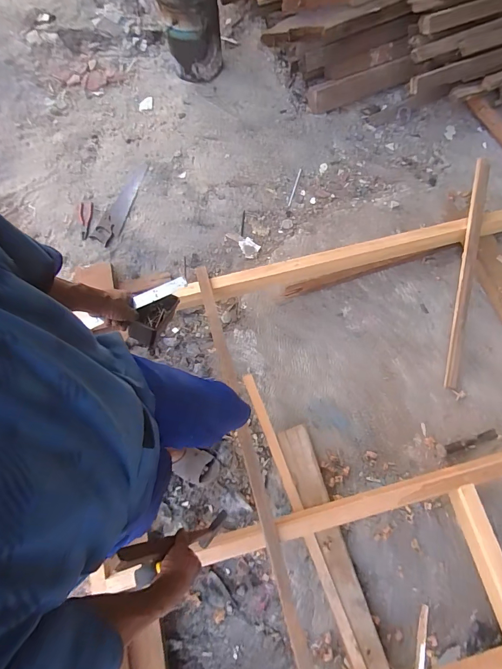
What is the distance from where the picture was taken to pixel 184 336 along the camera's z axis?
1.459 metres

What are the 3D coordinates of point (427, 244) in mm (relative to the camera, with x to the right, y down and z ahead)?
(710, -363, 1407)

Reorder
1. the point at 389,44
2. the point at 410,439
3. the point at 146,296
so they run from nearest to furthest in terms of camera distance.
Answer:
1. the point at 146,296
2. the point at 410,439
3. the point at 389,44

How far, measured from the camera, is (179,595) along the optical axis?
0.539 metres

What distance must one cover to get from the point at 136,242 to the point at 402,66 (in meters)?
1.559

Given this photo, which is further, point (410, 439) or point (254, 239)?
point (254, 239)

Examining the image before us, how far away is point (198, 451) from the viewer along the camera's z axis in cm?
130.3

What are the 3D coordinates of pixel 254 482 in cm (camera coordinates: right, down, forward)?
(1.2, 48.1, 114.2)

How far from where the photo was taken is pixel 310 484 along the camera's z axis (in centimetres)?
124.3

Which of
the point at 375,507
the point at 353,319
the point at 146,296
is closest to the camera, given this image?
the point at 146,296

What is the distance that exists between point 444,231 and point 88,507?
59.30 inches

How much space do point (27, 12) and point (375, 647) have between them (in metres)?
2.974

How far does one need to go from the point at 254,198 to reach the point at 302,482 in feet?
4.029

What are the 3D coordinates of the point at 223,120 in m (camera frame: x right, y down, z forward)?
(-0.128, -1.011, 1.647)

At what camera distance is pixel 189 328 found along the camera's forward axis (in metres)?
1.469

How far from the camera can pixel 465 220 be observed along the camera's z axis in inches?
54.69

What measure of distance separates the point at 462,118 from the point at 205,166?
53.82 inches

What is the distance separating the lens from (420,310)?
1.491 metres

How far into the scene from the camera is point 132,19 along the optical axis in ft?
5.632

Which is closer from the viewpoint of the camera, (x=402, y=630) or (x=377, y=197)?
(x=402, y=630)

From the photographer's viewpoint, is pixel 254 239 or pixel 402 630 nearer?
pixel 402 630

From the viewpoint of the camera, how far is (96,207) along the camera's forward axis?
1.528m

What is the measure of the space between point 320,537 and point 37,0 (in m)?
2.713
